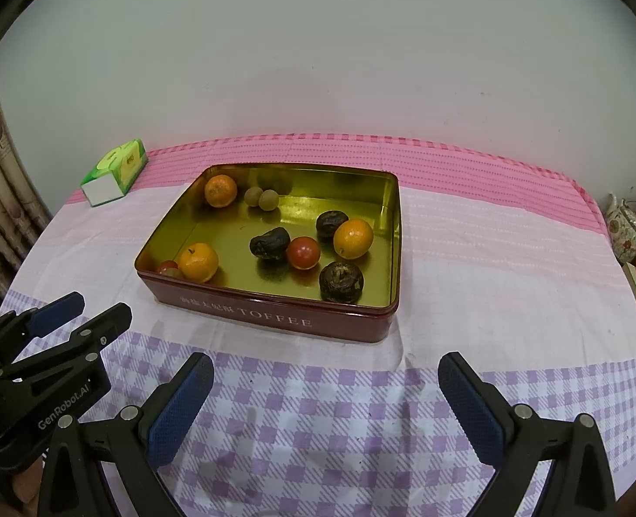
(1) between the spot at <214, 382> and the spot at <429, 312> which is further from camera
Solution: the spot at <429, 312>
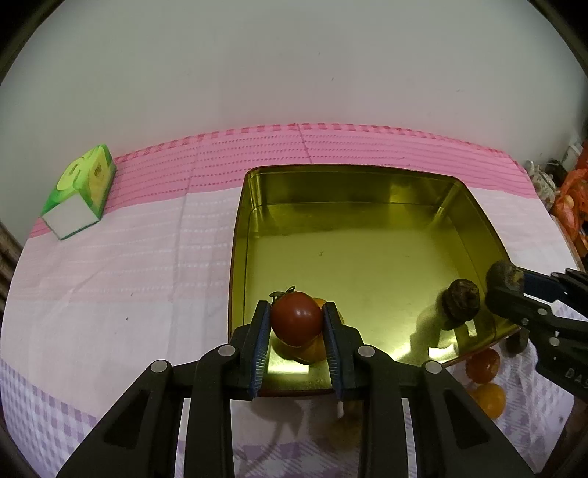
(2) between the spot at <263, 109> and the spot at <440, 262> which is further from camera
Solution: the spot at <263, 109>
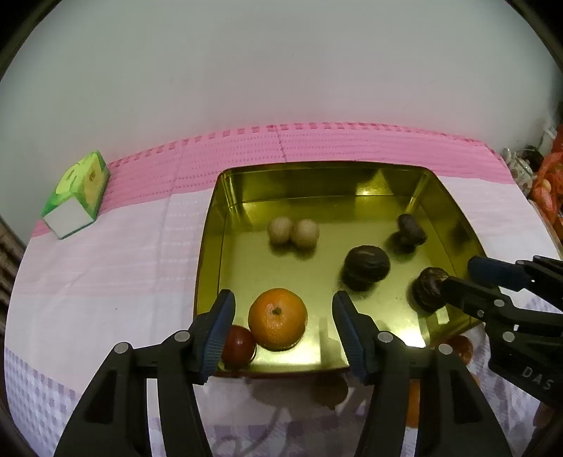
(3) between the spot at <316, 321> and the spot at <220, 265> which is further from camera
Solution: the spot at <220, 265>
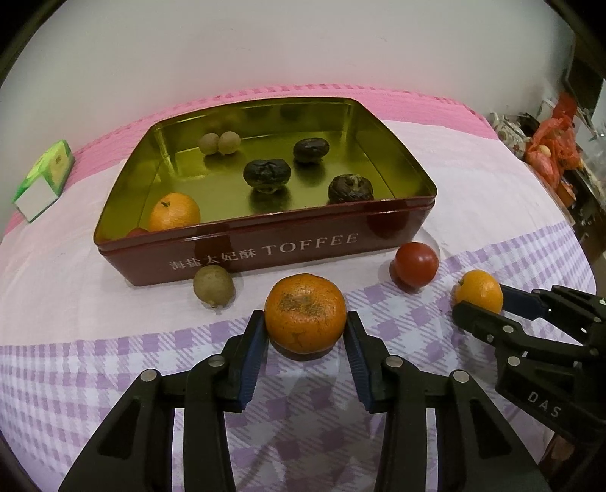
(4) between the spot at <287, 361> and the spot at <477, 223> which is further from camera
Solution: the spot at <477, 223>
